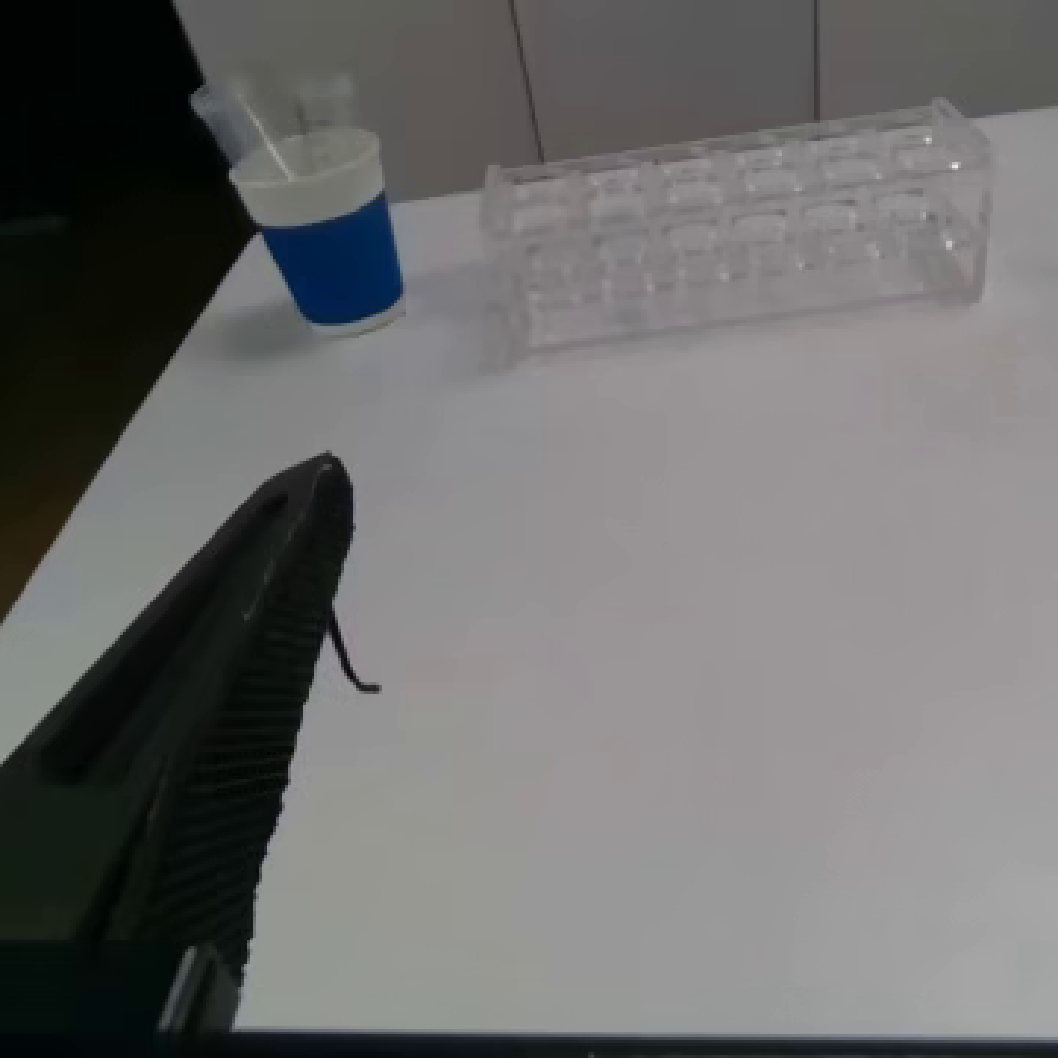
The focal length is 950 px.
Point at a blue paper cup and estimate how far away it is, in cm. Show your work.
Location: (318, 192)
Edge pixels: (297, 139), (361, 329)
Size in the image = sqrt((361 - 297)**2 + (329 - 139)**2) = 200 px
True size ~ 10.3 cm
Depth = focal length * true size / size in the image = 950 * 10.3 / 200 = 48.9 cm
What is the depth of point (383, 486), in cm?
41.7
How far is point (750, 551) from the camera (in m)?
0.355
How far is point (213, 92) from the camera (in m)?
0.476
